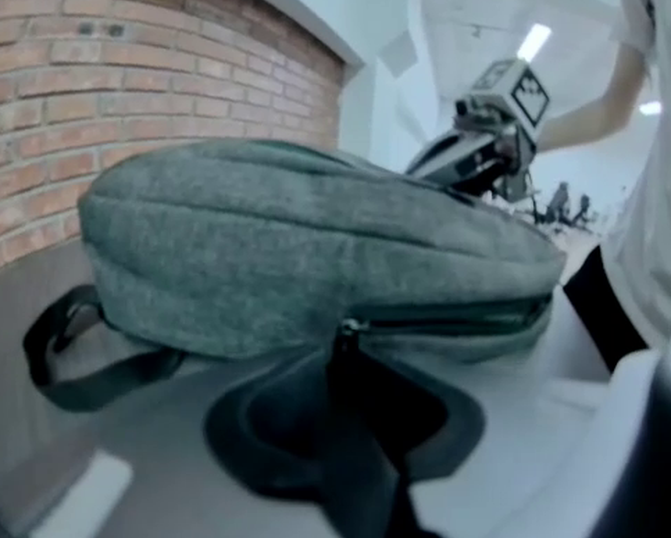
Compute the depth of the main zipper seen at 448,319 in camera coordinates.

It's 10.9 cm away.

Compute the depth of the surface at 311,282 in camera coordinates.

It's 10.0 cm away.

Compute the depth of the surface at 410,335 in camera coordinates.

It's 10.8 cm away.

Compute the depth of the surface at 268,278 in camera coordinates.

It's 9.8 cm away.

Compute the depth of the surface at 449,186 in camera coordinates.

It's 18.9 cm away.

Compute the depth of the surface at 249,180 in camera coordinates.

It's 9.3 cm away.

